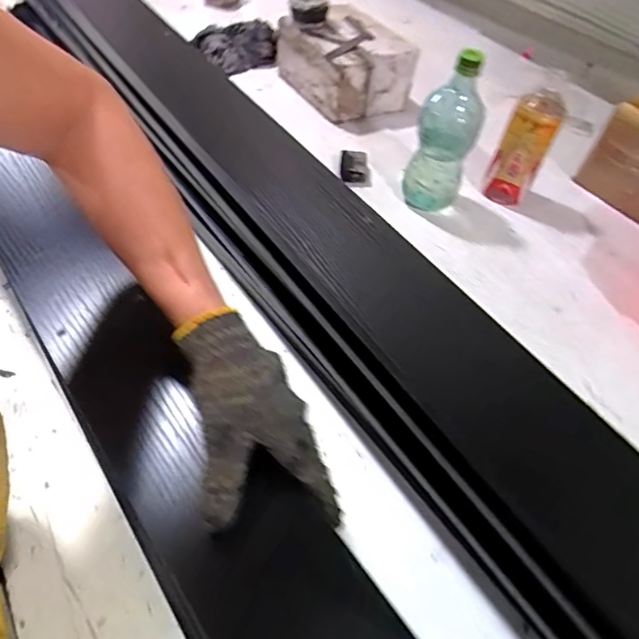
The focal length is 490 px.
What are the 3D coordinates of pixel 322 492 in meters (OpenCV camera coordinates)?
(0.002, 0.122, 0.343)

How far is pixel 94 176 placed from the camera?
0.337 m

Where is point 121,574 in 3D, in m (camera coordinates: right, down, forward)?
(-0.155, 0.200, 0.382)

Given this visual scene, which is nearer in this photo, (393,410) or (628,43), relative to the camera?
(393,410)

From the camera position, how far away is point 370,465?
1.507 feet

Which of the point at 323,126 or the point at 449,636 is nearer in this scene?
the point at 449,636

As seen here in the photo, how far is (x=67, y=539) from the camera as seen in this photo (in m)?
0.396

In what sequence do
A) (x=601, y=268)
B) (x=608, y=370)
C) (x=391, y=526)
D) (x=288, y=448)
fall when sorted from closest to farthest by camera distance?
(x=288, y=448)
(x=391, y=526)
(x=608, y=370)
(x=601, y=268)

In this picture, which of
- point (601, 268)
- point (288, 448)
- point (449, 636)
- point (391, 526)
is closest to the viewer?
point (288, 448)

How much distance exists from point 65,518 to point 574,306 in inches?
23.51

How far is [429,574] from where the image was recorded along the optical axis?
0.407m

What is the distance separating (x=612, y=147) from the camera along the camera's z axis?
700 millimetres

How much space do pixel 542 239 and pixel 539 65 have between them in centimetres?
59.1

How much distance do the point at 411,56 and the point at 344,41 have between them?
0.117 meters

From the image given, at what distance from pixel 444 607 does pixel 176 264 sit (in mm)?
343

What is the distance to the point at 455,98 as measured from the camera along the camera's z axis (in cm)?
58.3

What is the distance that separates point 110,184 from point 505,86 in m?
0.961

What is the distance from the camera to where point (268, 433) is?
0.326 meters

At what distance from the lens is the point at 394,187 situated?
2.479ft

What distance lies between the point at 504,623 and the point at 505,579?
0.198ft

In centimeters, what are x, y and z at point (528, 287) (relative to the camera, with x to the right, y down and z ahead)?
(26.8, -4.1, 62.5)

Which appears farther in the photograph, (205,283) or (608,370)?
(608,370)

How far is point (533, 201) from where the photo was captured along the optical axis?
71.6 centimetres
